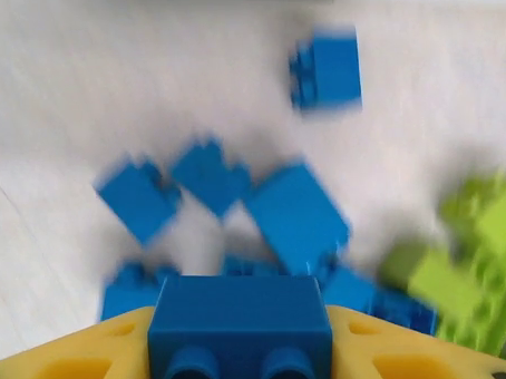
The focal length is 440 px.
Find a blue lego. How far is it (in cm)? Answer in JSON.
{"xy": [241, 326], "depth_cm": 7.5}
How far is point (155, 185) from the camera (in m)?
0.178
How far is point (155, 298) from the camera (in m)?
0.173
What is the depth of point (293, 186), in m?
0.181
